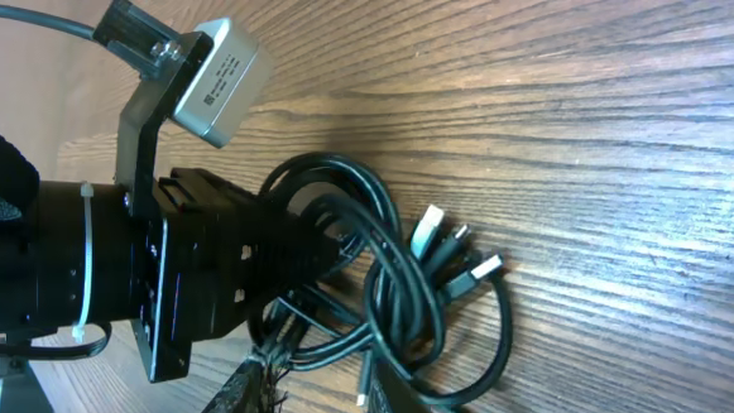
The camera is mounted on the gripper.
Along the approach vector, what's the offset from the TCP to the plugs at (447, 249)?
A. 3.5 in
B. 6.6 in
A.
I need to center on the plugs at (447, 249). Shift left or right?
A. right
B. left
A.
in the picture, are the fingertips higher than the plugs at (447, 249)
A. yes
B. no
B.
